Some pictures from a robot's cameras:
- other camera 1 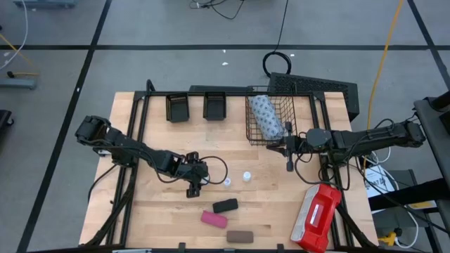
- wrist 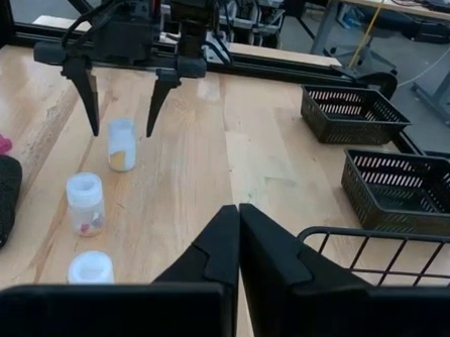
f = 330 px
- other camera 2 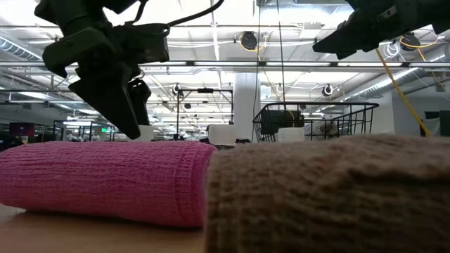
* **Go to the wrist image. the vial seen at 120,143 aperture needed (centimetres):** 3.3
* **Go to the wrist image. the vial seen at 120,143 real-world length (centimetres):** 6.5
